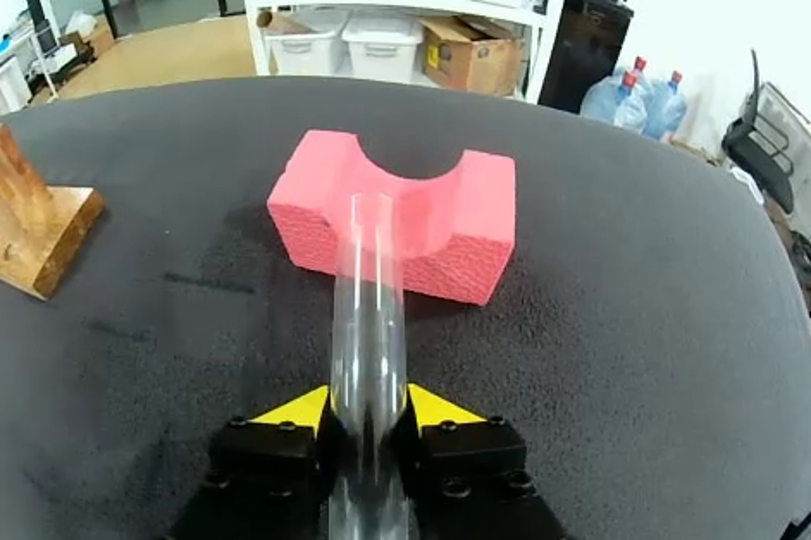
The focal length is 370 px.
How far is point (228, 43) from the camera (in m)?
2.136
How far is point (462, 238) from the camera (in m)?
0.110
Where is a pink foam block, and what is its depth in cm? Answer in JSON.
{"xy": [457, 227], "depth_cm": 11.0}
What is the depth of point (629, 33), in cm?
123.7
